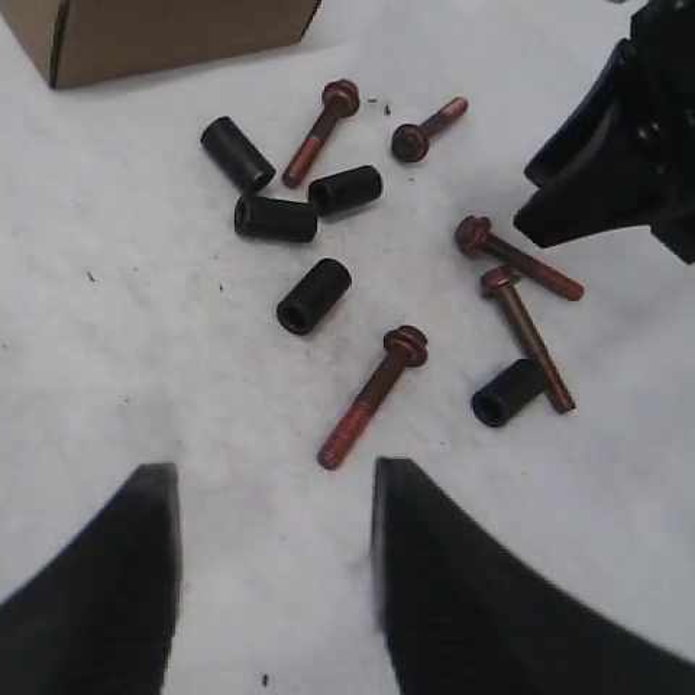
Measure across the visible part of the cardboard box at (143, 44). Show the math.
Real span ≈ 14.2 cm
Opposite edges: (22, 44), (290, 44)
Span in pixels = 290 − 22 = 268 px
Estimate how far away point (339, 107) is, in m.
0.377
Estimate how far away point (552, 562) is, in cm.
29.6
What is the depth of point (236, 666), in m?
0.232
